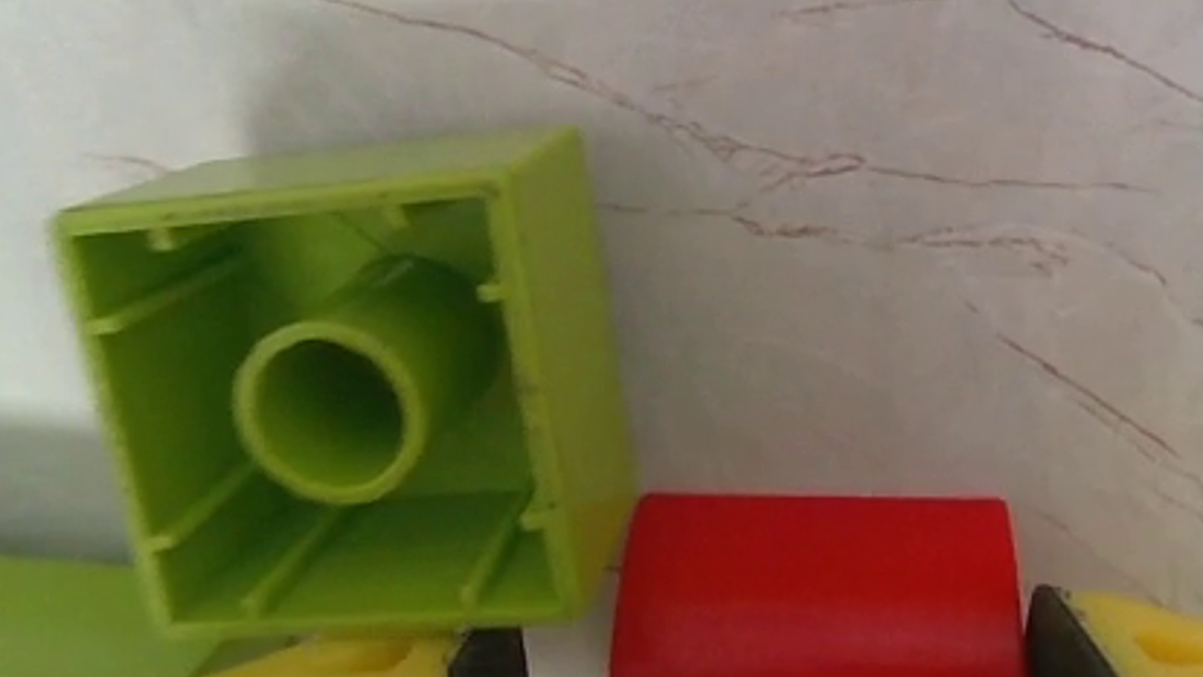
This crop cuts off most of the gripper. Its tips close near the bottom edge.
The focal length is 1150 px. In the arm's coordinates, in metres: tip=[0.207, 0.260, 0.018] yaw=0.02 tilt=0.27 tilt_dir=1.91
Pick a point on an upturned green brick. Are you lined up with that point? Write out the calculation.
Upturned green brick: pixel (344, 376)
Spot straight below the gripper: (771, 652)
Offset right in the image ≈ -0.031 m
Offset up in the image ≈ 0.025 m
Image right, in the arm's axes = (cos(yaw), sin(yaw)) = (cos(0.02), sin(0.02)) = (1.000, 0.020)
Image up, in the arm's axes = (-sin(yaw), cos(yaw)) = (-0.020, 1.000)
Move = offset right × image right + offset up × image up = -0.031 × (1.000, 0.020) + 0.025 × (-0.020, 1.000) = (-0.032, 0.024) m
New position = tip + move = (0.207, 0.260) + (-0.032, 0.024) = (0.175, 0.284) m
Length of the move = √((-0.032)² + 0.024²) = 0.040 m
Lined up (within 0.02 m)? 0.040 ≥ 0.02, so no
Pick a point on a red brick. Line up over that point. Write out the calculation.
Red brick: pixel (820, 669)
Spot straight below the gripper: (771, 652)
Offset right in the image ≈ 0.005 m
Offset up in the image ≈ 0.004 m
Image right, in the arm's axes = (cos(yaw), sin(yaw)) = (cos(0.02), sin(0.02)) = (1.000, 0.020)
Image up, in the arm's axes = (-sin(yaw), cos(yaw)) = (-0.020, 1.000)
Move = offset right × image right + offset up × image up = 0.005 × (1.000, 0.020) + 0.004 × (-0.020, 1.000) = (0.005, 0.004) m
New position = tip + move = (0.207, 0.260) + (0.005, 0.004) = (0.212, 0.264) m
Length of the move = √(0.005² + 0.004²) = 0.006 m
Already lined up (within 0.02 m)? 0.006 < 0.02, so yes
